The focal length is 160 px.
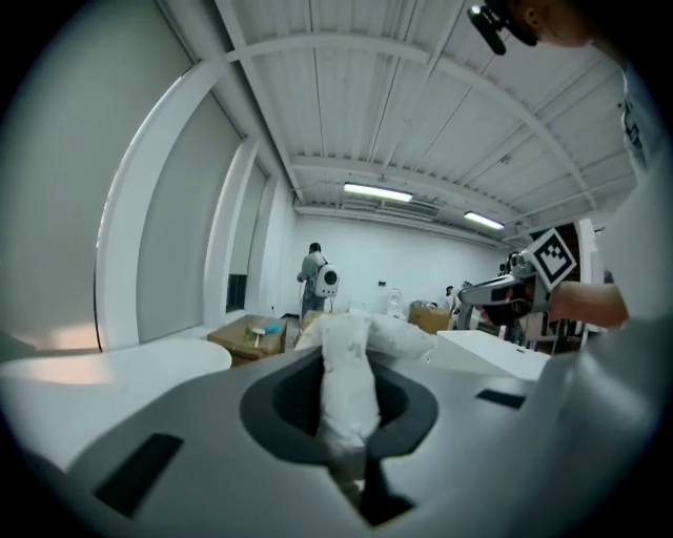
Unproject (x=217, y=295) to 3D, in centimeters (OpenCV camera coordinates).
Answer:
(-107.1, 22.9, 124.6)

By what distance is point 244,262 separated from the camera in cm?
193.9

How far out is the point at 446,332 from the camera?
1.503 m

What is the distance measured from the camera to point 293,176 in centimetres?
222.2

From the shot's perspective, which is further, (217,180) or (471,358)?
(217,180)

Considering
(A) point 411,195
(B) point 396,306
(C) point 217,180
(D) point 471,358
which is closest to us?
(D) point 471,358

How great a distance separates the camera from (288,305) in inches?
131.70

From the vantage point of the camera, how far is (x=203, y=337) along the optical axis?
1011 millimetres

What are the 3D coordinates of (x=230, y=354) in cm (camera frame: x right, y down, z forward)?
(-67.3, 54.6, 85.1)

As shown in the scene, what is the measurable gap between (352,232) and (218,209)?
265.8cm

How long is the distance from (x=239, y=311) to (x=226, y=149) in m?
1.897

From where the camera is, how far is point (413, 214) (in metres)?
2.978

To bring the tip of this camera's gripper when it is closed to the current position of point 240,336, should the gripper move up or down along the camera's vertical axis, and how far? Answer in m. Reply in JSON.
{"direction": "down", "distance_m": 0.423}

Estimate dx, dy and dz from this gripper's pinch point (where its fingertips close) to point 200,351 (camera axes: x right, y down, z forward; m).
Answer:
(-0.822, 0.438, 0.618)

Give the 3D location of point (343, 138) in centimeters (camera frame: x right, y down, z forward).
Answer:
(10.9, -167.4, 165.0)

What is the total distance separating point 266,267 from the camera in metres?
2.198

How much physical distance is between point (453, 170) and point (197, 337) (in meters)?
3.596

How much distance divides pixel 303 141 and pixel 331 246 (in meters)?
2.081

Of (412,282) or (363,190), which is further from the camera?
(412,282)

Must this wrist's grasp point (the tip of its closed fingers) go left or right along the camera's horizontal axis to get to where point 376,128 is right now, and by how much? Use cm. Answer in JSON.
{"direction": "right", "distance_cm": 47.7}

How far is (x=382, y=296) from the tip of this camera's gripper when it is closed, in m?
3.493

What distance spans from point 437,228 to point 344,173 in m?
2.399

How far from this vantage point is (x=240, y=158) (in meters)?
1.277

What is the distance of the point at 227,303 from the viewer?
1826mm

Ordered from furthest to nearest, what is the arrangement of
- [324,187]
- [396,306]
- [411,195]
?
[396,306] → [324,187] → [411,195]

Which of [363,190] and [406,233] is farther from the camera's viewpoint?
[406,233]

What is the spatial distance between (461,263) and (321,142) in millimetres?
4090
